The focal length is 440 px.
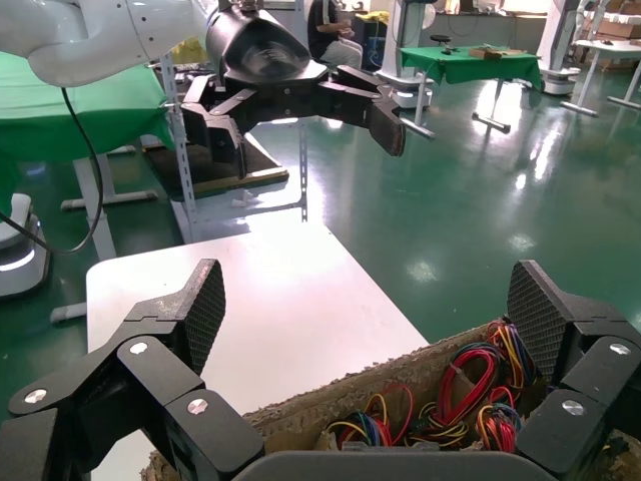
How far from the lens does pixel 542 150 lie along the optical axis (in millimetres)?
3215

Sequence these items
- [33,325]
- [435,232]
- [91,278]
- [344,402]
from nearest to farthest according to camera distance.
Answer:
1. [344,402]
2. [91,278]
3. [33,325]
4. [435,232]

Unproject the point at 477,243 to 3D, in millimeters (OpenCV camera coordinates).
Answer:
(793, 13, 2176)

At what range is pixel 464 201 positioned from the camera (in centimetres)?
253.9

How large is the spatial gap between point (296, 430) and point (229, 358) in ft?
1.395

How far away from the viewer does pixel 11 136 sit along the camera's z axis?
116.0 centimetres

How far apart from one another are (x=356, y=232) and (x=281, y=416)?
73.92 inches

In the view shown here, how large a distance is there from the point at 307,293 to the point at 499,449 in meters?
0.608

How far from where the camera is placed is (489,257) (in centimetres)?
207.7

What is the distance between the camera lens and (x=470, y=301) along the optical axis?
71.22 inches

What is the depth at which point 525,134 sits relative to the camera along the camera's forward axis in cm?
350.6

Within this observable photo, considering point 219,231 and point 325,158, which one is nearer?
point 219,231

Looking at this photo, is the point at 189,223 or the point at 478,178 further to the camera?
the point at 478,178

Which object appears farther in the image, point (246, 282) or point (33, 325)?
point (33, 325)

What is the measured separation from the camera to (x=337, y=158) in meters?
3.045

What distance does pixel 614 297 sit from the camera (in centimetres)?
187.3

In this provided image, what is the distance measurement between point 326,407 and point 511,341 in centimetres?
19.6

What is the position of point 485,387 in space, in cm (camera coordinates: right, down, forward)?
(15.7, 14.0, 40.7)

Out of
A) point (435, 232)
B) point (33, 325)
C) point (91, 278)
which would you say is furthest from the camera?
point (435, 232)

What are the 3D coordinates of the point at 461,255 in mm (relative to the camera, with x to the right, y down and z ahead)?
(681, 70, 2086)

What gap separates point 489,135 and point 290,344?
316.8 cm

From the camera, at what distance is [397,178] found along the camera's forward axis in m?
2.791

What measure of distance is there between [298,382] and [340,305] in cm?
20.1
